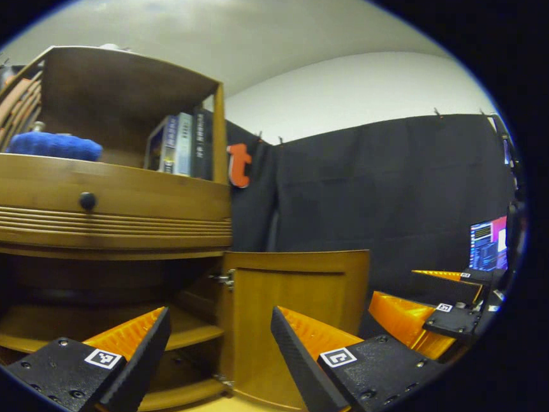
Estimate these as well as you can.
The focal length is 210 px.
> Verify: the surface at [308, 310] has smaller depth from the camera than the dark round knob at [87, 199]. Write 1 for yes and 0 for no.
0
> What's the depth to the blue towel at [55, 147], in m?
approx. 0.166 metres
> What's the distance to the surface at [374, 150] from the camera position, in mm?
approx. 786 millimetres
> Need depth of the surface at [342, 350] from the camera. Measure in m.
approx. 0.070 metres
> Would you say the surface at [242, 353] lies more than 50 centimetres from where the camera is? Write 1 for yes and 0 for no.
0
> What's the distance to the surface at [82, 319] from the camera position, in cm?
approx. 24.5 centimetres
